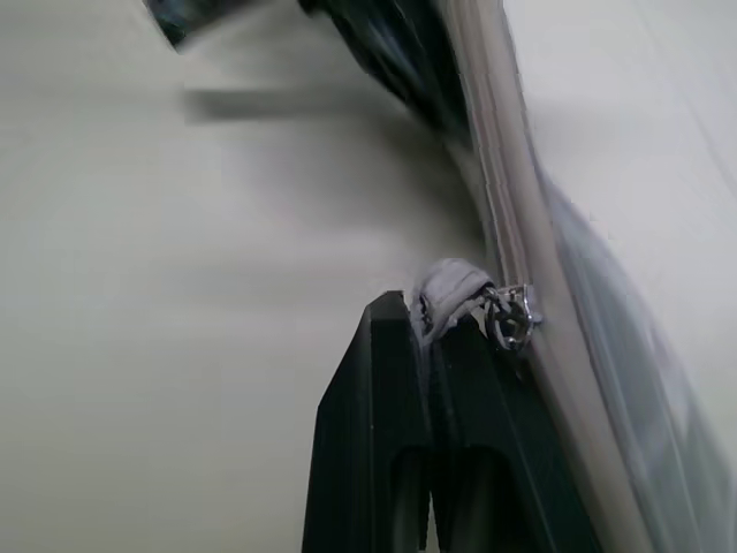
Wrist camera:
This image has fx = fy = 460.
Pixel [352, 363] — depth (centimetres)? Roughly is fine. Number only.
7

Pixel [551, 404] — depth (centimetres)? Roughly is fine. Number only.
7

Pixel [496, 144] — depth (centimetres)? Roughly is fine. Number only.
8

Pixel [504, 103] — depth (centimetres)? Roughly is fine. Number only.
8

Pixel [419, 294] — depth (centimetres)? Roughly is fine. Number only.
8

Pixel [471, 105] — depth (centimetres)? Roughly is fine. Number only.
9

